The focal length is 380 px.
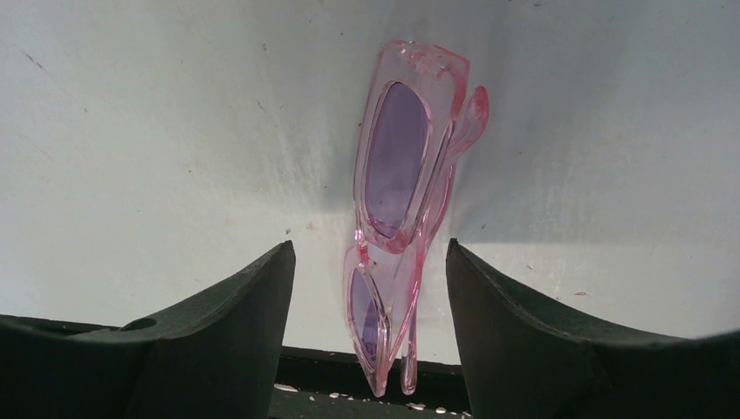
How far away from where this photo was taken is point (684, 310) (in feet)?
0.49

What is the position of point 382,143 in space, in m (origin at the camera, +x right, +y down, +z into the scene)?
(0.003, -0.024, 0.140)

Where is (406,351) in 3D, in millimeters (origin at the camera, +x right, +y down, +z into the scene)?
(18, 75, 200)

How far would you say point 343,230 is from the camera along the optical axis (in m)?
0.17

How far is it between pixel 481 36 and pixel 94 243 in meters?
0.23

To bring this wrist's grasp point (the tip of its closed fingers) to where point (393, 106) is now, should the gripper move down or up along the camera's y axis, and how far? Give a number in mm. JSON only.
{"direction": "up", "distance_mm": 53}

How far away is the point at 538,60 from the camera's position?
0.376ft

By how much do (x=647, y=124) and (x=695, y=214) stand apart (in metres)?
0.04

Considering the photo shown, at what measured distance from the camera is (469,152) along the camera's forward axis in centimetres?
13.5

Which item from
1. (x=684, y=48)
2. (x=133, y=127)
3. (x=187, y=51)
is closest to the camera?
(x=684, y=48)

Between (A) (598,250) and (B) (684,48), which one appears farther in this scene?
(A) (598,250)

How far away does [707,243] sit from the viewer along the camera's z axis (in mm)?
133

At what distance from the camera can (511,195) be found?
0.460 ft

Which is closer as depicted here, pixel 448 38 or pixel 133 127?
pixel 448 38

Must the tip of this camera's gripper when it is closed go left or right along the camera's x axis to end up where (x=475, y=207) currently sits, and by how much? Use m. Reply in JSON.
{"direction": "right", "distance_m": 0.041}

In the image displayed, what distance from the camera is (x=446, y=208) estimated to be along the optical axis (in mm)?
149

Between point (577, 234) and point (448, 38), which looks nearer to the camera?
point (448, 38)

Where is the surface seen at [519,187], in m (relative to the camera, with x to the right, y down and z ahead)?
(0.054, -0.008, 0.138)

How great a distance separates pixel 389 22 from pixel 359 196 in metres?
0.07

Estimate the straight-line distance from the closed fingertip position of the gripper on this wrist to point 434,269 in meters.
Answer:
0.04

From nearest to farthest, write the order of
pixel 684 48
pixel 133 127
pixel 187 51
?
pixel 684 48, pixel 187 51, pixel 133 127

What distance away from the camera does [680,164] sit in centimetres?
12.1

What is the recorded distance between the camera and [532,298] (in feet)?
0.30

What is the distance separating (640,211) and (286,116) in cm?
13.4

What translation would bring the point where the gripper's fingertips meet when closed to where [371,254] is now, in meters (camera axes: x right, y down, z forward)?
(0.001, 0.003, 0.019)

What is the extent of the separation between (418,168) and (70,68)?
15.0 centimetres

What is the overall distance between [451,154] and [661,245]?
0.09 meters
